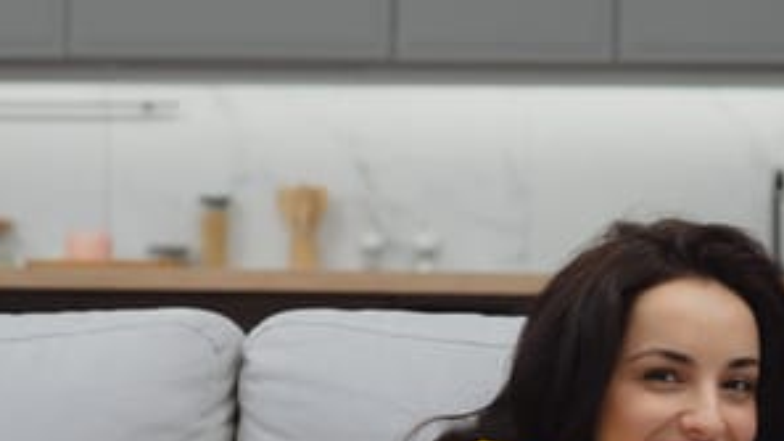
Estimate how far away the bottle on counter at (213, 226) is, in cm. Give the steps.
Edges: (215, 194), (215, 267)
True span ≈ 20.2 cm
Span in pixels = 267 − 194 = 73 px
Focal length ≈ 1870 px
Depth = focal length × true span / span in pixels = 1870 × 20.2 / 73 = 517.5 cm
